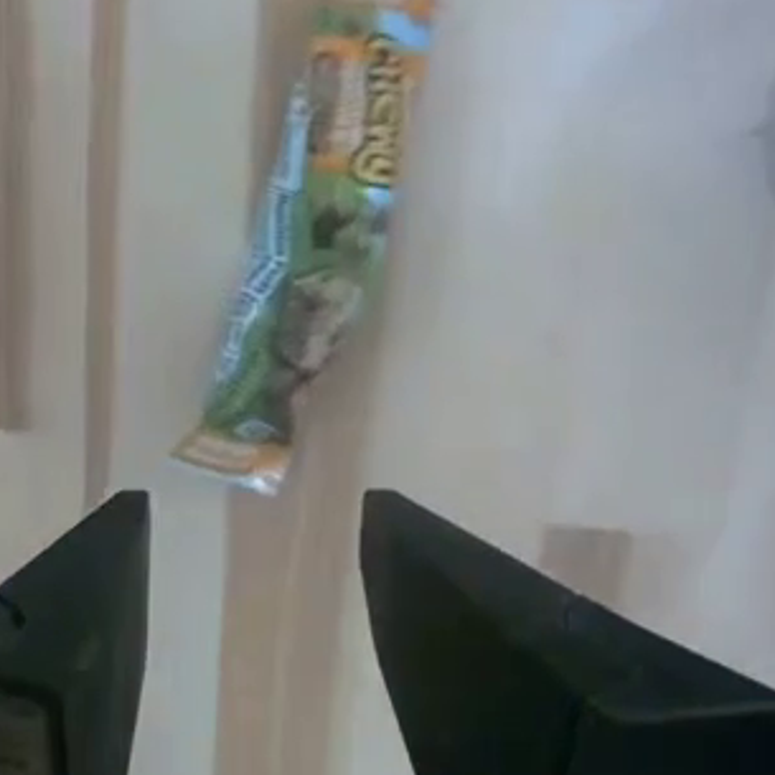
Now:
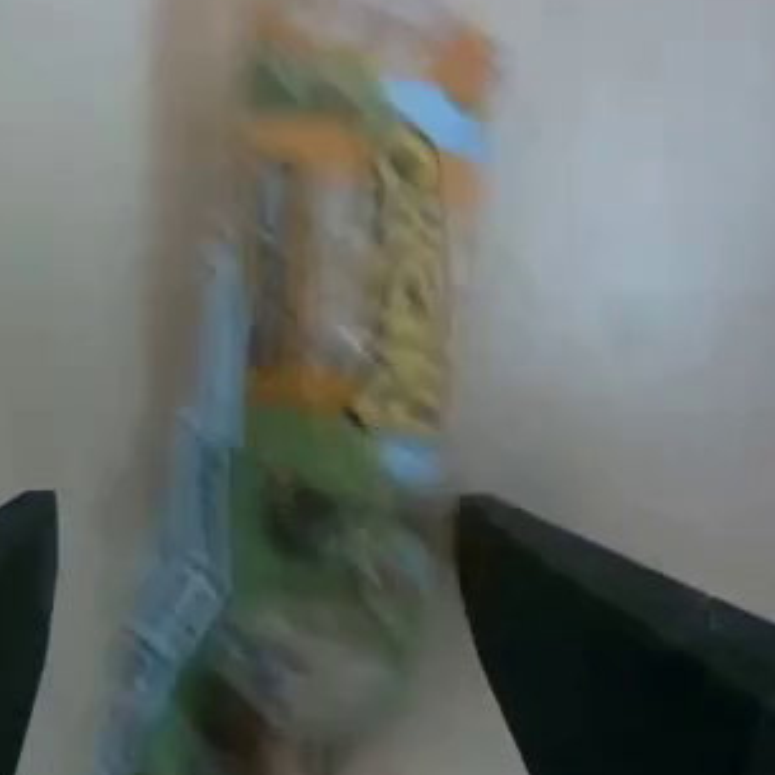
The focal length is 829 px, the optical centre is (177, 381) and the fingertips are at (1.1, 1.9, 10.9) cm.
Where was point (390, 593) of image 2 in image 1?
[368, 257]
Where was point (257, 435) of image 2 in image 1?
[308, 184]
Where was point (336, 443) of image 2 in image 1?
[345, 187]
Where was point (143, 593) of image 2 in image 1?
[243, 269]
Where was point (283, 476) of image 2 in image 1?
[318, 203]
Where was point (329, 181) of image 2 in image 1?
[348, 64]
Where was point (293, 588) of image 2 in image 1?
[320, 262]
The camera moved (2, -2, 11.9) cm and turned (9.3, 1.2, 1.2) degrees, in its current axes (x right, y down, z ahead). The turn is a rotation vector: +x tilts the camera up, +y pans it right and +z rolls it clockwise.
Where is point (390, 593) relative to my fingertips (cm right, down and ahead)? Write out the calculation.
Match in image 1: (368, 257)
Lens distortion: small
Corrected for the turn = (368, 257) rotated by (-9.3, -1.2, -1.2) degrees = (347, 389)
Disparity in y = 389 - 593 = -204 px
Pixels from centre = 389 - 381 = 8 px
Depth = (focal length * move down - pixels from centre * move ahead) / disparity = (829 * (-2) - 8 * 11.9) / (-204) = (-1658 - 95.2) / (-204) = -1753.2 / (-204) = 8.6 cm
Right of the camera = (x - centre x) * depth / focal length = (390 - 177) * 8.6 / 829 = 2.2 cm
Down from the camera = (y - centre y) * depth / focal length = (593 - 381) * 8.6 / 829 = 2.2 cm
From the fingertips = (right, down, depth) - fingertips = (2.2, 2.2, 8.6) - (1.1, 1.9, 10.9) = (1.1, 0.3, -2.3) cm
Would closing now pinch that exact spot? yes
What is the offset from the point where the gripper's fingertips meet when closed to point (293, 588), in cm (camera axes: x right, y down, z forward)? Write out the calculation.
Match in image 1: (320, 262)
Lens distortion: small
Corrected for the turn = (320, 262) rotated by (-9.3, -1.2, -1.2) degrees = (300, 395)
Disparity in y = 395 - 588 = -193 px
Pixels from centre = 395 - 381 = 14 px
Depth = (focal length * move down - pixels from centre * move ahead) / disparity = (829 * (-2) - 14 * 11.9) / (-193) = (-1658 - 166.6) / (-193) = -1824.6 / (-193) = 9.5 cm
Right of the camera = (x - centre x) * depth / focal length = (293 - 177) * 9.5 / 829 = 1.3 cm
Down from the camera = (y - centre y) * depth / focal length = (588 - 381) * 9.5 / 829 = 2.4 cm
From the fingertips = (right, down, depth) - fingertips = (1.3, 2.4, 9.5) - (1.1, 1.9, 10.9) = (0.2, 0.5, -1.4) cm
Would closing now pinch that exact spot? yes
